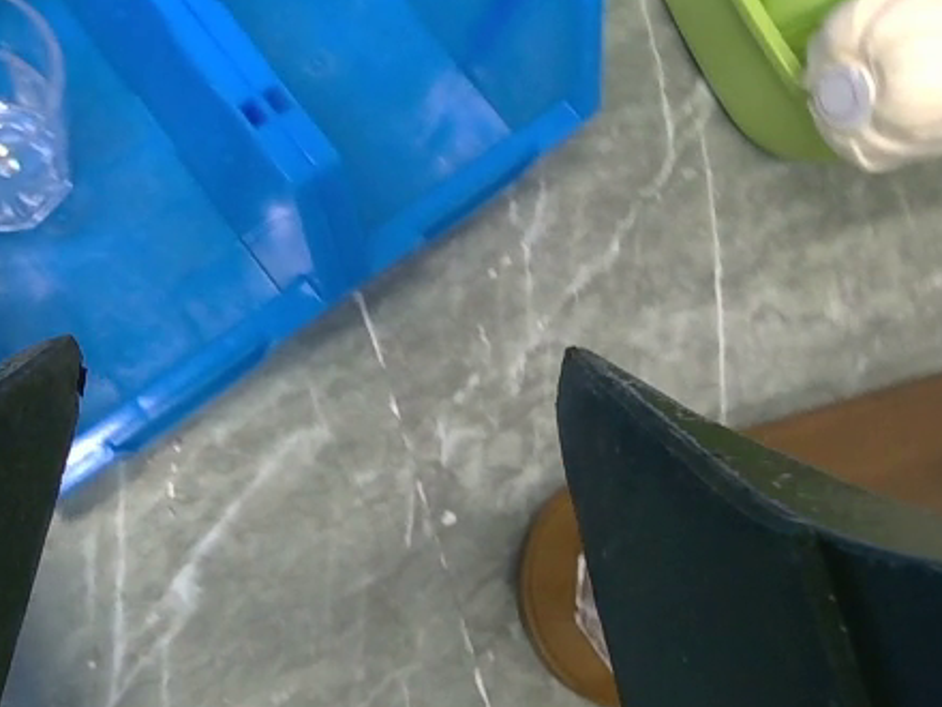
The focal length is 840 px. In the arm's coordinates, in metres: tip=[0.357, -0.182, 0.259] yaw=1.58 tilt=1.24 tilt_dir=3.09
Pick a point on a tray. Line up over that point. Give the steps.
Tray: at (746, 61)
Spot straight below the gripper: (242, 486)
Offset right in the image ≈ 0.240 m
Offset up in the image ≈ 0.211 m
Image right, in the arm's axes = (cos(yaw), sin(yaw)) = (cos(1.58), sin(1.58)) = (-0.009, 1.000)
Image up, in the arm's axes = (-sin(yaw), cos(yaw)) = (-1.000, -0.009)
Move = offset right × image right + offset up × image up = 0.240 × (-0.009, 1.000) + 0.211 × (-1.000, -0.009) = (-0.213, 0.238) m
Goal = tip + move = (0.357, -0.182) + (-0.213, 0.238) = (0.144, 0.056) m
Distance to move = √((-0.213)² + 0.238²) = 0.319 m
Already lined up (within 0.02 m)? 0.319 ≥ 0.02, so no
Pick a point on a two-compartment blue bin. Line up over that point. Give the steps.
Two-compartment blue bin: at (326, 28)
Spot straight below the gripper: (242, 486)
Offset right in the image ≈ 0.031 m
Offset up in the image ≈ 0.236 m
Image right, in the arm's axes = (cos(yaw), sin(yaw)) = (cos(1.58), sin(1.58)) = (-0.009, 1.000)
Image up, in the arm's axes = (-sin(yaw), cos(yaw)) = (-1.000, -0.009)
Move = offset right × image right + offset up × image up = 0.031 × (-0.009, 1.000) + 0.236 × (-1.000, -0.009) = (-0.236, 0.029) m
Goal = tip + move = (0.357, -0.182) + (-0.236, 0.029) = (0.121, -0.153) m
Distance to move = √((-0.236)² + 0.029²) = 0.238 m
Already lined up (within 0.02 m)? 0.238 ≥ 0.02, so no
